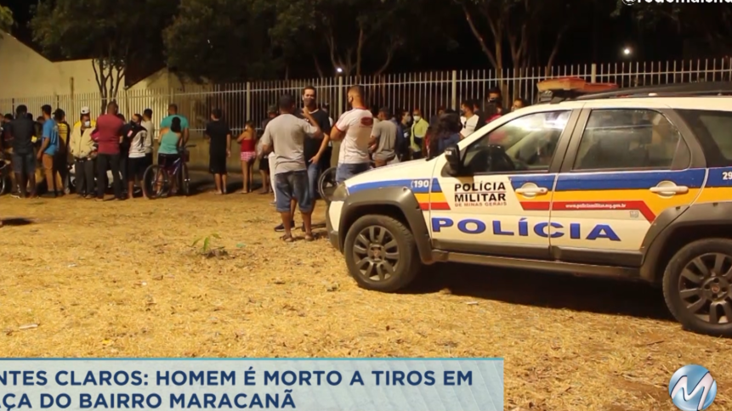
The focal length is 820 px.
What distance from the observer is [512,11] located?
78.3 feet

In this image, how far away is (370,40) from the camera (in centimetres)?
2730

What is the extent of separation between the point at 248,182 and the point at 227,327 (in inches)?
409

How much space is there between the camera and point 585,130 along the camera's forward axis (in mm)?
6113

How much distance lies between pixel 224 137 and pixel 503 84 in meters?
5.31

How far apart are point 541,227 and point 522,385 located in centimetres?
168

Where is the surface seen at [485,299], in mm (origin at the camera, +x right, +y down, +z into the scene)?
(987, 774, 6789)

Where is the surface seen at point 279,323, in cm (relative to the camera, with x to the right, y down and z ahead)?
(-63, 86, 599)

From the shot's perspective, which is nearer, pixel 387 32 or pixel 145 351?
pixel 145 351

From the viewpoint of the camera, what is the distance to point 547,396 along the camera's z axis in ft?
15.2

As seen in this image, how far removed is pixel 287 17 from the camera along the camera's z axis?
2526 cm

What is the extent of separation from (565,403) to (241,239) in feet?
19.3

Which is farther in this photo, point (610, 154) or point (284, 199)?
point (284, 199)

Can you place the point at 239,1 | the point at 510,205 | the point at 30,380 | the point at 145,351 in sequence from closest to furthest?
the point at 30,380
the point at 145,351
the point at 510,205
the point at 239,1

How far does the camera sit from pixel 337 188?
7.45 m

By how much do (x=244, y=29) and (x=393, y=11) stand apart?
15.2 feet

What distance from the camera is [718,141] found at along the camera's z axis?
5.61m

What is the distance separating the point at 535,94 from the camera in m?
14.8

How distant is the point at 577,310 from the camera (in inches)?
254

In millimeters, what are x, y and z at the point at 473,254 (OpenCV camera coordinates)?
(860, 390, 6563)

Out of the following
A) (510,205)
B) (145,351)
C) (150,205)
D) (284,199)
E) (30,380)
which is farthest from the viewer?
(150,205)

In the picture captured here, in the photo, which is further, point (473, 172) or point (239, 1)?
point (239, 1)

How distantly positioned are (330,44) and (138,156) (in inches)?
536
